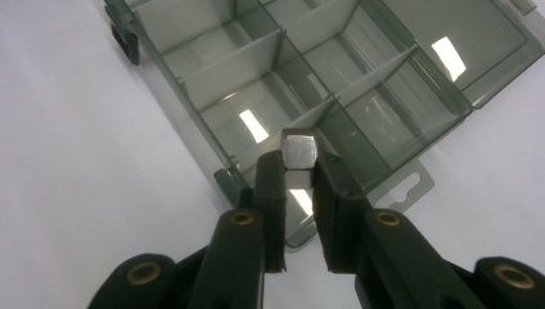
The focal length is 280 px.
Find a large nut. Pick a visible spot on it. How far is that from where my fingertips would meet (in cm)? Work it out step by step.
Where the fingertips would meet: pixel (294, 170), depth ≈ 11.2 cm
Large nut: pixel (300, 148), depth ≈ 9.3 cm
Ahead = object depth - fingertip depth = 9.3 - 11.2 = -1.9 cm
Right of the fingertips ≈ 0.1 cm
Down from the fingertips ≈ -0.8 cm
Total distance = sqrt(ahead^2 + right^2 + down^2) = sqrt((-1.9)^2 + 0.1^2 + (-0.8)^2) = 2.1 cm
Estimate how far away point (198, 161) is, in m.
0.171
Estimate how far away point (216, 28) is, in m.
0.194
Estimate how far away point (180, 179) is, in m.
0.167
